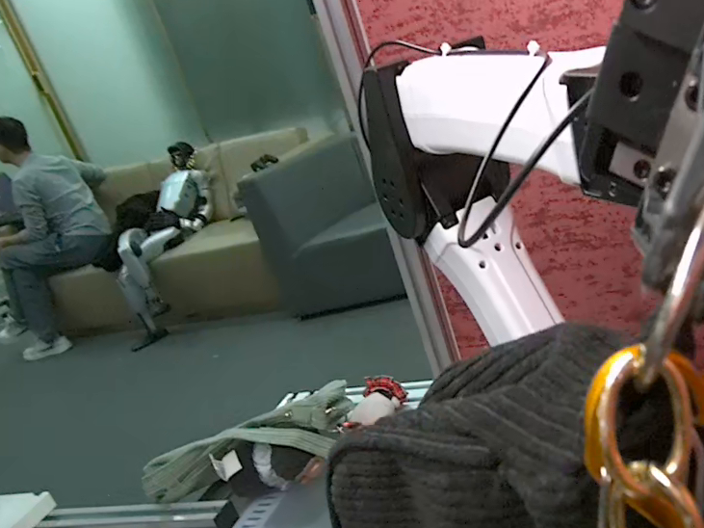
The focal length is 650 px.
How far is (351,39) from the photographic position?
0.746 metres

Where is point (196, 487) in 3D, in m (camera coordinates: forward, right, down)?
(0.837, -0.171, 0.249)

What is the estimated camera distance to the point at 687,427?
90mm

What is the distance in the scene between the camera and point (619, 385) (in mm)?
93

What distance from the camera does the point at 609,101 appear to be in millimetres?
172

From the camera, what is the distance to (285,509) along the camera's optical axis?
2.597 feet

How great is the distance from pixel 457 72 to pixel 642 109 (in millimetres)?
239

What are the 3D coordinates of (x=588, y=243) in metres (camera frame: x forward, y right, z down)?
(0.723, 0.278, -0.025)

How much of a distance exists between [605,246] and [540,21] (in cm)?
24.0

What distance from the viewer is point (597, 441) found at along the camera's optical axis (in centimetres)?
9.4

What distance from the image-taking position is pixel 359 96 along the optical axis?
18.89 inches

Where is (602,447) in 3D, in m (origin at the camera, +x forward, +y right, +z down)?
(0.094, 0.039, 0.027)

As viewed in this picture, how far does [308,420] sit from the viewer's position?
2.654 feet

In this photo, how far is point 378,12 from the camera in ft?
2.415
